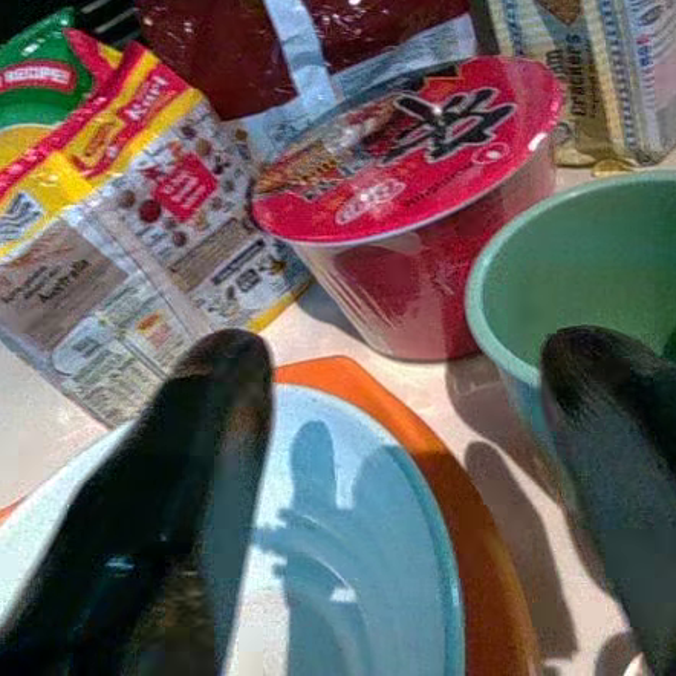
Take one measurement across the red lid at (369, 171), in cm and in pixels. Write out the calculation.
Physical span ≈ 12.8 cm
Endpoints: (261, 226), (553, 79)
Span in the image = √((553 − 261)² + (226 − 79)²) = 327 px
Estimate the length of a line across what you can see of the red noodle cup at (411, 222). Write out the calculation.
Physical span ≈ 12.1 cm
Endpoints: (331, 296), (559, 87)
Span in the image = √((559 − 331)² + (296 − 87)²) = 309 px
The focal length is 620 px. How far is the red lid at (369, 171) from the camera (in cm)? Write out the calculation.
Depth = focal length × physical span ÷ span in the image = 620 × 12.8 ÷ 327 = 24.3 cm
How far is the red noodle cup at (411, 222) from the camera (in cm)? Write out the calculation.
Depth = focal length × physical span ÷ span in the image = 620 × 12.1 ÷ 309 = 24.3 cm
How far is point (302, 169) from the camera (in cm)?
27.2
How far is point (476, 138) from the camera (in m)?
0.229
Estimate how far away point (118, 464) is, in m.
0.067
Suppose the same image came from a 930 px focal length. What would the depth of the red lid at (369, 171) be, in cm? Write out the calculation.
Depth = focal length × physical span ÷ span in the image = 930 × 12.8 ÷ 327 = 36.4 cm
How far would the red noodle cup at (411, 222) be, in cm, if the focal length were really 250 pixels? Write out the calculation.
Depth = focal length × physical span ÷ span in the image = 250 × 12.1 ÷ 309 = 9.8 cm
